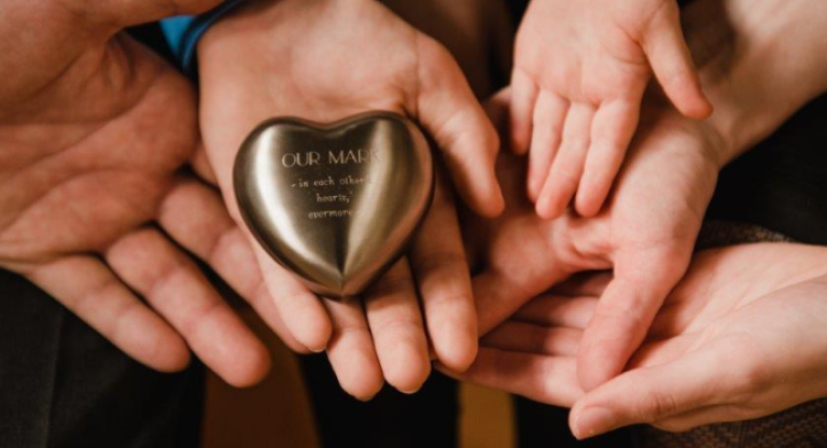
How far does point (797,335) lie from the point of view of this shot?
Looks like 36.9 centimetres.

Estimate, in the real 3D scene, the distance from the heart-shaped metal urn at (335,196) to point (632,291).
~11.2 centimetres

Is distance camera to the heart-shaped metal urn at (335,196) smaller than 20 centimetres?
No

